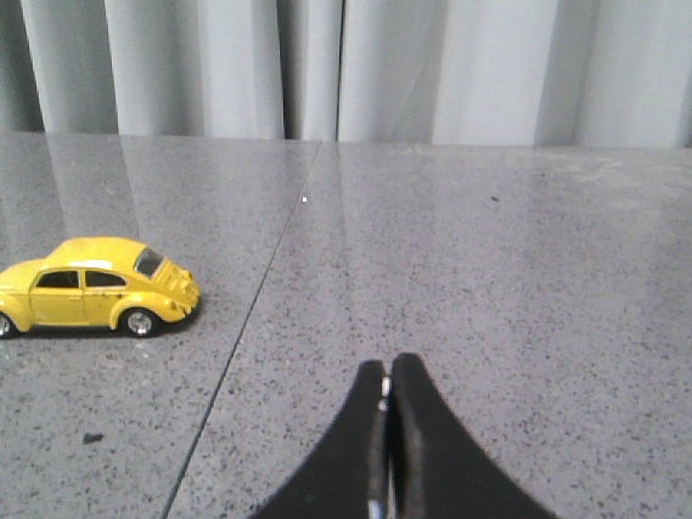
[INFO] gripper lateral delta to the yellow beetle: 14 centimeters to the left
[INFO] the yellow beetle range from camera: 30 centimeters
